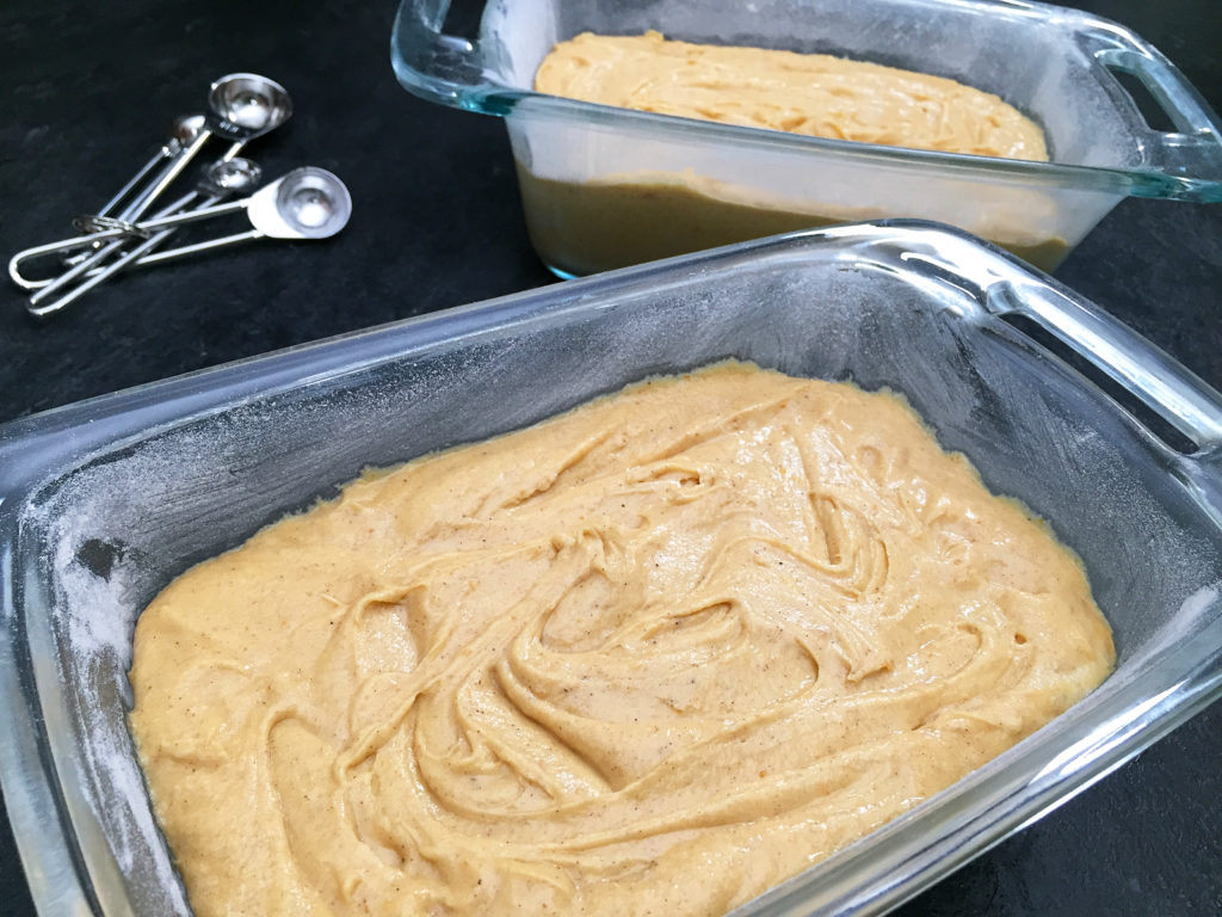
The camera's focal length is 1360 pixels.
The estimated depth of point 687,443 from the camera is 16.3 inches.
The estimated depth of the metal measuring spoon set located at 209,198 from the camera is 20.1 inches.
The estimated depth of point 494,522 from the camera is 15.5 inches.
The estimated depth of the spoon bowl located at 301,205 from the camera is 19.9 inches.
